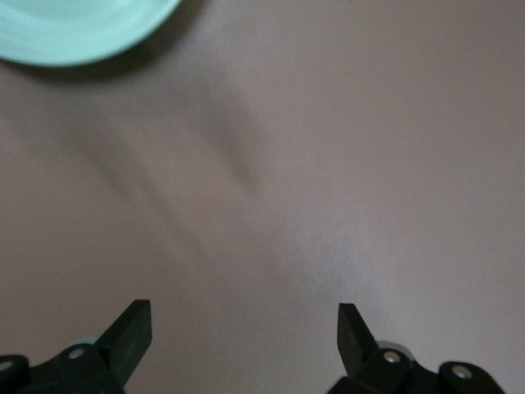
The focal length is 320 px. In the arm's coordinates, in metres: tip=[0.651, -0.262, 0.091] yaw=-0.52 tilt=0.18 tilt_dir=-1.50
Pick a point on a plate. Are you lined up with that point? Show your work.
Plate: pixel (52, 33)
Spot straight below the gripper: (240, 250)
Gap right in the image ≈ -0.110 m
Gap up in the image ≈ 0.156 m
Image right, in the arm's axes = (cos(yaw), sin(yaw)) = (cos(-0.52), sin(-0.52)) = (0.868, -0.497)
Image up, in the arm's axes = (-sin(yaw), cos(yaw)) = (0.497, 0.868)
Move = gap right * image right + gap up * image up = -0.110 * (0.868, -0.497) + 0.156 * (0.497, 0.868) = (-0.018, 0.190) m
Target = tip + move = (0.651, -0.262) + (-0.018, 0.190) = (0.633, -0.072) m
Distance to move = sqrt((-0.018)^2 + 0.190^2) = 0.191 m
Lined up (within 0.02 m)? 0.191 >= 0.02, so no
